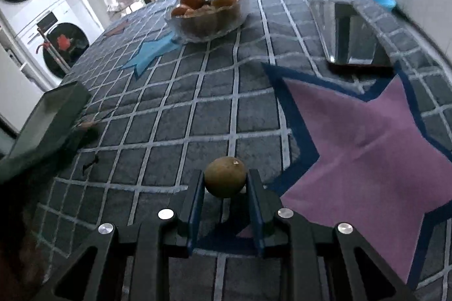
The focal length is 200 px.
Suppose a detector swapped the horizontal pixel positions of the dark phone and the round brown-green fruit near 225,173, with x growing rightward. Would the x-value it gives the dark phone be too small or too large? too small
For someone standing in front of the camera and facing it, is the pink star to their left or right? left
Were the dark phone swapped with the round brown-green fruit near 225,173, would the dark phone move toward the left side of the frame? yes
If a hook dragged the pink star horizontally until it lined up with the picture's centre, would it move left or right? left
